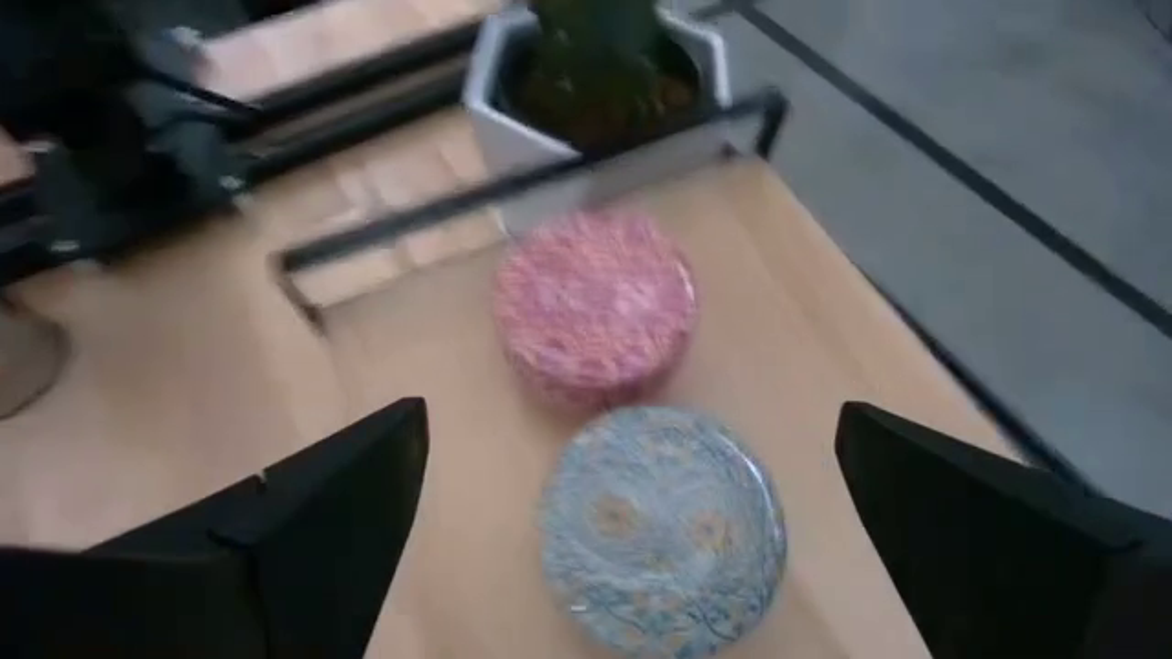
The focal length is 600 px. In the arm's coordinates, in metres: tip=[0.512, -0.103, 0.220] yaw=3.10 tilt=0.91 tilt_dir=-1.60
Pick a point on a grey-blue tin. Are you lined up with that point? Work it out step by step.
Grey-blue tin: at (663, 522)
Spot straight below the gripper: (628, 492)
Error right in the image ≈ 0.008 m
Error up in the image ≈ -0.008 m
Image right, in the arm's axes = (cos(yaw), sin(yaw)) = (cos(3.10), sin(3.10)) = (-0.999, 0.042)
Image up, in the arm's axes = (-sin(yaw), cos(yaw)) = (-0.042, -0.999)
Move = error right * image right + error up * image up = 0.008 * (-0.999, 0.042) + (-0.008) * (-0.042, -0.999) = (-0.008, 0.008) m
Target = tip + move = (0.512, -0.103) + (-0.008, 0.008) = (0.504, -0.095) m
Length of the move = sqrt((-0.008)^2 + 0.008^2) = 0.011 m
Lined up (within 0.02 m)? 0.011 < 0.02, so yes
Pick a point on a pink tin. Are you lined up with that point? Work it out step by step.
Pink tin: at (596, 301)
Spot straight below the gripper: (628, 492)
Error right in the image ≈ -0.007 m
Error up in the image ≈ 0.056 m
Image right, in the arm's axes = (cos(yaw), sin(yaw)) = (cos(3.10), sin(3.10)) = (-0.999, 0.042)
Image up, in the arm's axes = (-sin(yaw), cos(yaw)) = (-0.042, -0.999)
Move = error right * image right + error up * image up = -0.007 * (-0.999, 0.042) + 0.056 * (-0.042, -0.999) = (0.005, -0.056) m
Target = tip + move = (0.512, -0.103) + (0.005, -0.056) = (0.517, -0.159) m
Length of the move = sqrt(0.005^2 + (-0.056)^2) = 0.056 m
Lined up (within 0.02 m)? 0.056 >= 0.02, so no
